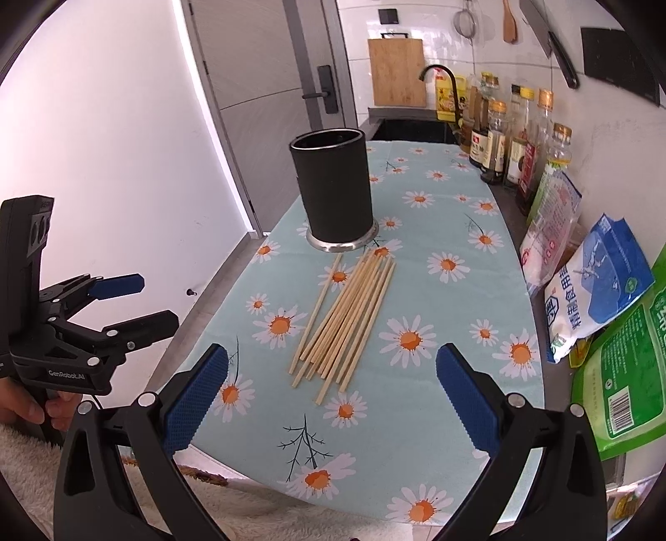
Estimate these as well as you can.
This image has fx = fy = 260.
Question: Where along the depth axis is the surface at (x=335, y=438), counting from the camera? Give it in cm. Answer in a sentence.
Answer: It's about 20.7 cm away.

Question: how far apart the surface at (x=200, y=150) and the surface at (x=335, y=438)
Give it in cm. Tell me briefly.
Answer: Straight line: 173.7 cm.

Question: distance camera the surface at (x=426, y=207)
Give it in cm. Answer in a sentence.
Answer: It's about 44.0 cm away.

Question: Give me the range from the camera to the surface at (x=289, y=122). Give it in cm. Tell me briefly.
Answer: About 126.7 cm.

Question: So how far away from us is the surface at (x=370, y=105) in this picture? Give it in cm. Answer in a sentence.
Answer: It's about 106.2 cm away.

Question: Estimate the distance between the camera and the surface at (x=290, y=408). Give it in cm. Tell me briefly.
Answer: About 23.5 cm from the camera.

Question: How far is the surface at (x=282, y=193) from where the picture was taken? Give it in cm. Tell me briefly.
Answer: 166.7 cm from the camera.

